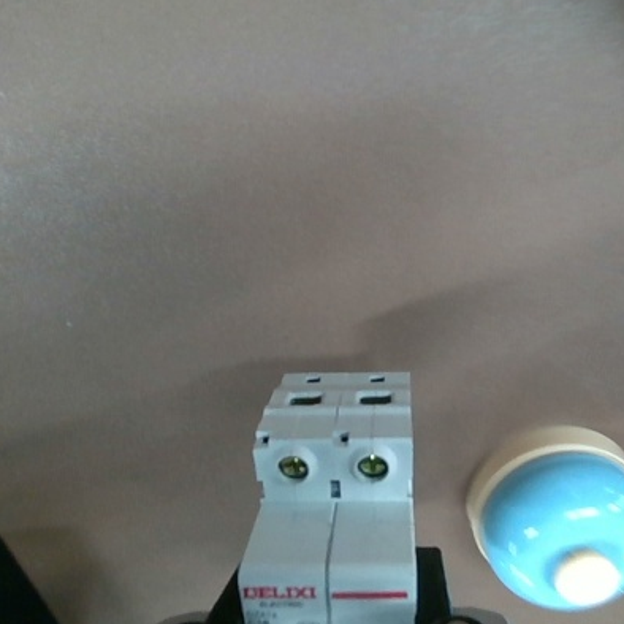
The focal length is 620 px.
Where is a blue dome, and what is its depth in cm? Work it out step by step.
Location: (563, 521)
Edges: (510, 439), (616, 597)
Span in the image = sqrt((616 - 510)**2 + (597 - 439)**2) = 190 px
Actual span ~ 6.2 cm
Distance = focal length * actual span / span in the image = 620 * 6.2 / 190 = 20.2 cm
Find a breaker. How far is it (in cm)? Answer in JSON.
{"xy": [338, 482], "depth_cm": 14.2}
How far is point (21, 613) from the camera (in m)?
0.244
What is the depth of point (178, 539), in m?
0.241
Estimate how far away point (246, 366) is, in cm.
21.1
